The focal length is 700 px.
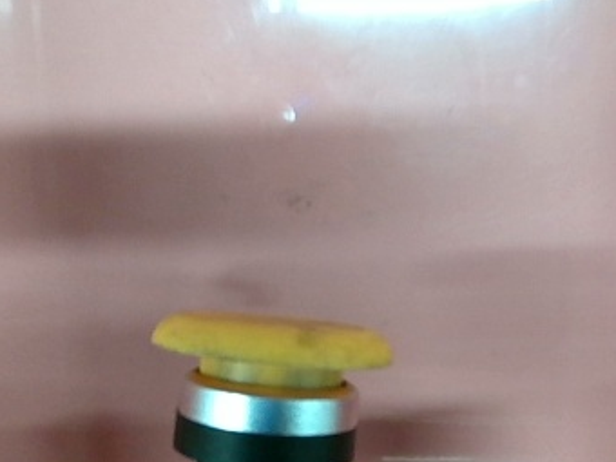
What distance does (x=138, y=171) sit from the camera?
0.181 meters

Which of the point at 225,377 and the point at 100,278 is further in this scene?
the point at 100,278

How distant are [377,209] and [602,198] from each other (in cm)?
5.8

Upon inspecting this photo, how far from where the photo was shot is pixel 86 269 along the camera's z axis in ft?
0.613

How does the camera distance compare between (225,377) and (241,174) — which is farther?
(241,174)

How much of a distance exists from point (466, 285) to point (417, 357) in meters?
0.024

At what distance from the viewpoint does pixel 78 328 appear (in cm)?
19.1

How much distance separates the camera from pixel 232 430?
0.111 m

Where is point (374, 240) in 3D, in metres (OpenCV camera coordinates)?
(0.017, 0.002, 0.182)

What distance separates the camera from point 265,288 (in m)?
0.186

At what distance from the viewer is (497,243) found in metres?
0.181

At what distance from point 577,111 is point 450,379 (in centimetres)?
7.8

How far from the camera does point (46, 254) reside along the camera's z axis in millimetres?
186

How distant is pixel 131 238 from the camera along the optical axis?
18.4 cm

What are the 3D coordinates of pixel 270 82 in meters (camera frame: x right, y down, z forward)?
(-0.009, -0.036, 0.174)

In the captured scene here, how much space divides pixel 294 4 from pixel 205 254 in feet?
0.218
